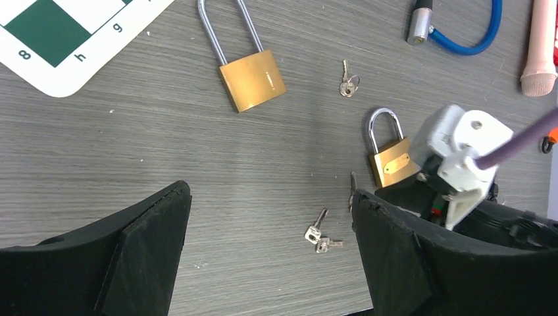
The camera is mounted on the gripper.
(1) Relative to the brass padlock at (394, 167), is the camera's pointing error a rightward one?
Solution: no
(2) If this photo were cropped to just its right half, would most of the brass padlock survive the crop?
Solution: yes
